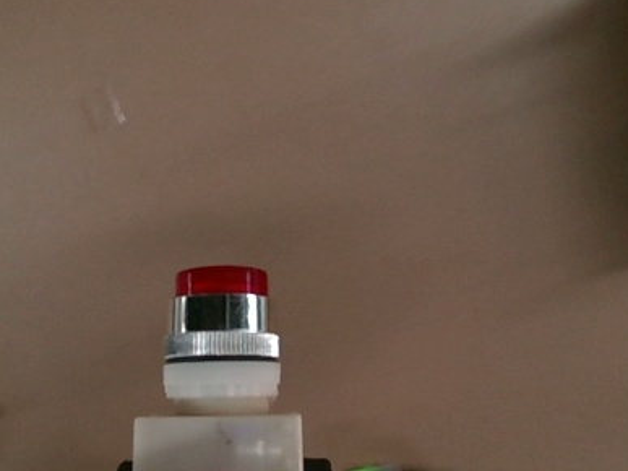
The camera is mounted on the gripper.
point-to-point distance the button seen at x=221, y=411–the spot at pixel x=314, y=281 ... 11.9 inches
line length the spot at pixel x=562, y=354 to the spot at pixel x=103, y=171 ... 13.7 inches
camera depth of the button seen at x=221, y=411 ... 5.8 inches
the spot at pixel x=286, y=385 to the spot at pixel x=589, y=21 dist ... 12.4 inches
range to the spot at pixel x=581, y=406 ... 18.0 inches
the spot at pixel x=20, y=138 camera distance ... 17.2 inches
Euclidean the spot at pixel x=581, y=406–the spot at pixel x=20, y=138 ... 17.5 inches
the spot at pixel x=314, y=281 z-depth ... 17.7 inches
